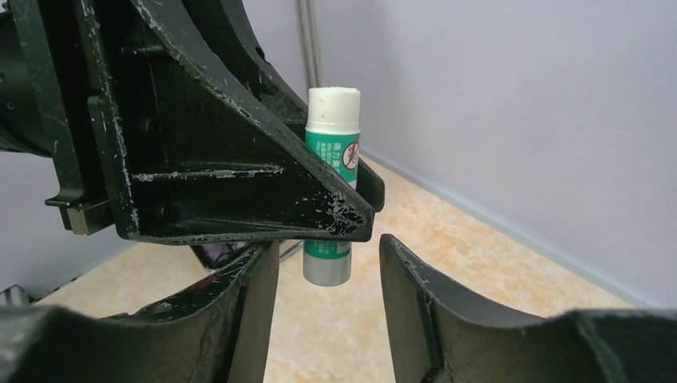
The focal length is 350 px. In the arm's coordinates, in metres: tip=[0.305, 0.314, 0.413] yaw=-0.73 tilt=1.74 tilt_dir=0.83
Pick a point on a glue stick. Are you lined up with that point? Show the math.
Glue stick: pixel (330, 159)
Going straight down, the gripper lands at: (329, 241)
Error right in the picture ≈ 0.003 m
Error up in the picture ≈ -0.003 m
Picture right, in the arm's axes = (cos(yaw), sin(yaw)) = (cos(-0.73), sin(-0.73)) = (0.745, -0.667)
Picture up, in the arm's axes = (-sin(yaw), cos(yaw)) = (0.667, 0.745)
Move = error right * picture right + error up * picture up = 0.003 * (0.745, -0.667) + (-0.003) * (0.667, 0.745) = (0.000, -0.004) m
Target = tip + move = (0.305, 0.314) + (0.000, -0.004) = (0.305, 0.310) m
Length of the move = sqrt(0.000^2 + (-0.004)^2) = 0.004 m
Lined up (within 0.02 m)? 0.004 < 0.02, so yes
